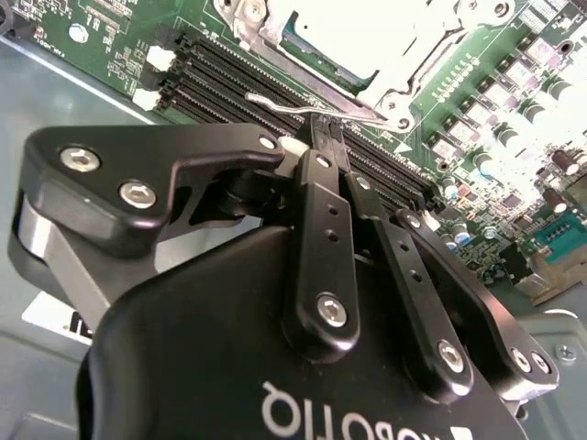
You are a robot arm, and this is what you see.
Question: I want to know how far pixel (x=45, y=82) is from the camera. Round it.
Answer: 16 centimeters.

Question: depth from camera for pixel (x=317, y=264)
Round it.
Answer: 8 centimeters.

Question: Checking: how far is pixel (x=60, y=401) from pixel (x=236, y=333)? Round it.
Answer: 6 centimeters.

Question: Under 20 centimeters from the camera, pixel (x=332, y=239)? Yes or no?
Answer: Yes.

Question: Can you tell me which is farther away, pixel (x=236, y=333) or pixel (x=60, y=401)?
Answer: Pixel (x=60, y=401).

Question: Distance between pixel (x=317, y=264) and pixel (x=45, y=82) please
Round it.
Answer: 16 centimeters.

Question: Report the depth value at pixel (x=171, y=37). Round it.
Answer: 14 centimeters.

